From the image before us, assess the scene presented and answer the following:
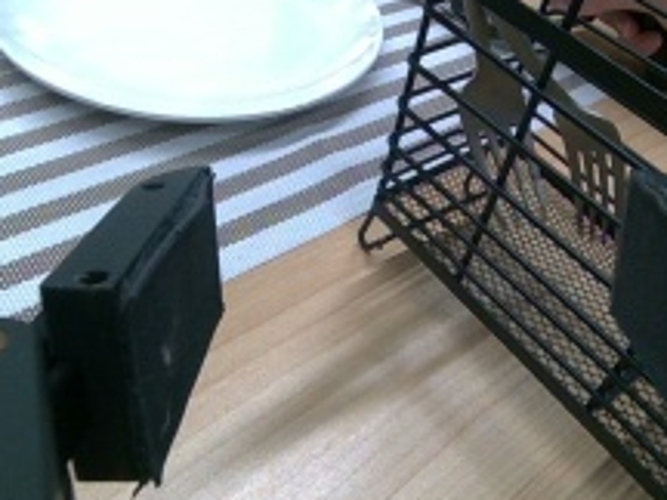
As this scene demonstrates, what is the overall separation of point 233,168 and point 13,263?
0.095 meters

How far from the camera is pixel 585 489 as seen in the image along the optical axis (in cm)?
21.7

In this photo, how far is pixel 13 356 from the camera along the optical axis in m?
0.070

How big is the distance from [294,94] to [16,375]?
261 millimetres

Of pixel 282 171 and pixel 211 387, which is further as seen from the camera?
pixel 282 171

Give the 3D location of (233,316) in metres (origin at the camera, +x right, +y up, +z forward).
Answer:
(-0.036, -0.024, 0.245)

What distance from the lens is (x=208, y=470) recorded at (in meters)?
0.207

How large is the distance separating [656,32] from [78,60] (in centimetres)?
32.2

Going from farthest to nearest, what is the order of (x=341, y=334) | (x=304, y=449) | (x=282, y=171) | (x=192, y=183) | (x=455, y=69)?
(x=455, y=69), (x=282, y=171), (x=341, y=334), (x=304, y=449), (x=192, y=183)

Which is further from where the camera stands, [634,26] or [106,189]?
[634,26]

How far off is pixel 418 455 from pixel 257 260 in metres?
0.096

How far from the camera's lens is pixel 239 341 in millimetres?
239

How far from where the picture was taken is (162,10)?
0.367m

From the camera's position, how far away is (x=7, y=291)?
24.0 centimetres

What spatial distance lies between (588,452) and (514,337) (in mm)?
51

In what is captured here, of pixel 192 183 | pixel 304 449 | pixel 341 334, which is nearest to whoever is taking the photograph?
pixel 192 183

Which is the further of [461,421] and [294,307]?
[294,307]

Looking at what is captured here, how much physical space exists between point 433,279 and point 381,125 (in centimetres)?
9.8

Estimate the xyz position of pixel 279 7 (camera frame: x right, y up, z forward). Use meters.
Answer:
(-0.031, 0.142, 0.388)

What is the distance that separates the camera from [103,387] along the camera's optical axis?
0.252ft

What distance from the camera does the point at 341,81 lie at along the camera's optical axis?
0.321 m

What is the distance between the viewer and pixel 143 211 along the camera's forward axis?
0.090 metres

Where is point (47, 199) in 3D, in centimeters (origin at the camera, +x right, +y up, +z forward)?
(-11.2, 2.0, 27.0)
